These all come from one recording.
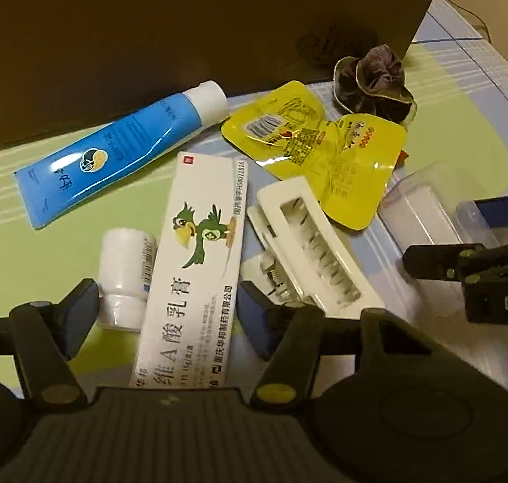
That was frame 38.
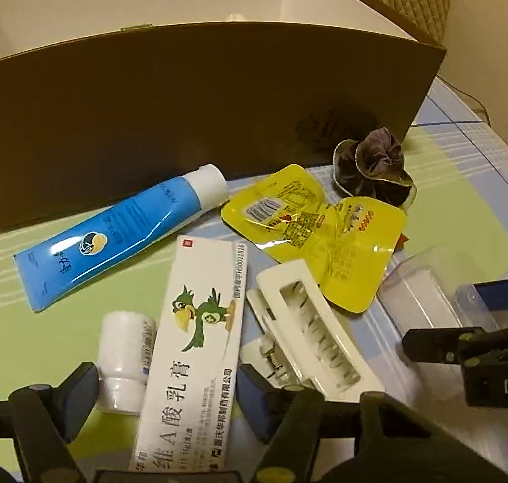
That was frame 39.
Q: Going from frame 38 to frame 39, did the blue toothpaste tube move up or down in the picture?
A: Down
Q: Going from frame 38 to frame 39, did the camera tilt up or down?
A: Up
